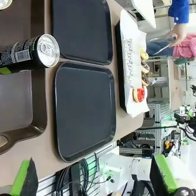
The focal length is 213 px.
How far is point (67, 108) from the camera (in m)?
0.55
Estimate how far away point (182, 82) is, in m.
3.27
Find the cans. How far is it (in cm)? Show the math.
Pixel: (26, 54)
Edge pixels: (24, 39), (28, 69)
Apparent span = √((28 - 24)² + (69 - 39)²) = 30 px
True span ≈ 4.7 cm
Distance = focal length · true span / apparent span = 213 · 4.7 / 30 = 33.4 cm
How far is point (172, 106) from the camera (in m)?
2.69
